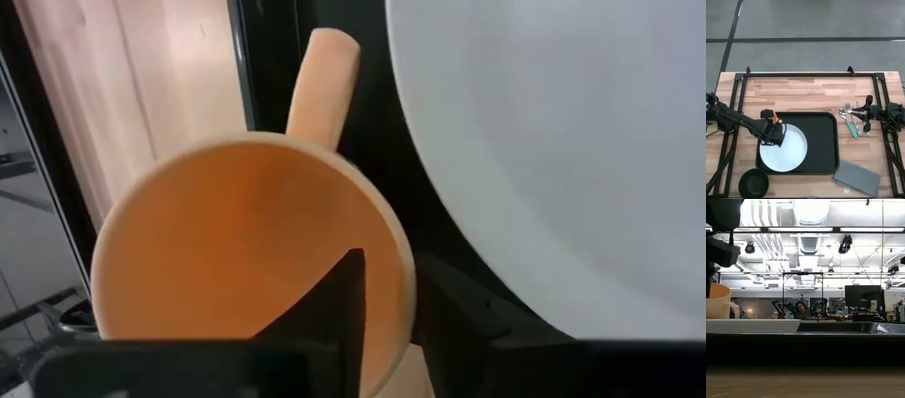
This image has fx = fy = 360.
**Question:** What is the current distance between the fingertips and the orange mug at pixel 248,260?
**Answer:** 0.062 m

